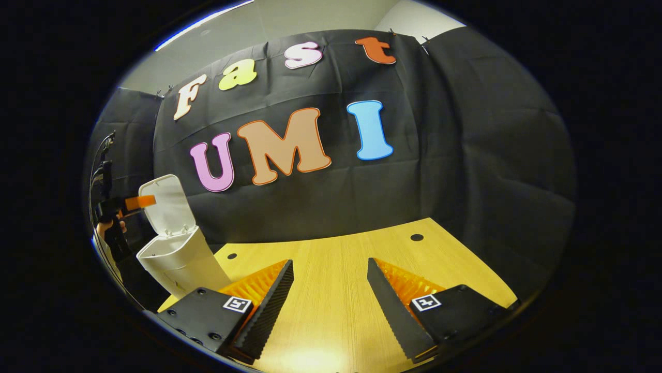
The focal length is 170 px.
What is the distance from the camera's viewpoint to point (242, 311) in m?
0.062

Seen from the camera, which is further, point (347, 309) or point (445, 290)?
point (347, 309)

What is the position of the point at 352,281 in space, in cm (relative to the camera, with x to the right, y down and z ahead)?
(8.2, 28.2, 48.5)

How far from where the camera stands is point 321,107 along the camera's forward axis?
0.623 metres

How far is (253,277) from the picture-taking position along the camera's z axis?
112 millimetres

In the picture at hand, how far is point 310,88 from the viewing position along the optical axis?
0.593 m

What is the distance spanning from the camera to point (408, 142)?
0.664 metres

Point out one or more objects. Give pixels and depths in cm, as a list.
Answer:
- wooden table (336,269): 55.8 cm

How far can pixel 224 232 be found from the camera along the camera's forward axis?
2.634 ft

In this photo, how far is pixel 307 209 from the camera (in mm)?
767

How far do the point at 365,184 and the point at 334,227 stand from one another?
0.886 ft

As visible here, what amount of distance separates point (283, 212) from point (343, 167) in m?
0.355

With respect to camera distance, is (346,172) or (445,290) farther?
(346,172)

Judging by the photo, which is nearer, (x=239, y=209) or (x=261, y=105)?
(x=261, y=105)

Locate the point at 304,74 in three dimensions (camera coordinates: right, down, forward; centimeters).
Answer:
(-10.3, -67.3, 56.9)

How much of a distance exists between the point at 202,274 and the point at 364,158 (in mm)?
748

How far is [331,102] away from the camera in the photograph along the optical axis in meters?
0.616

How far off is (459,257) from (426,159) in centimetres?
51.3
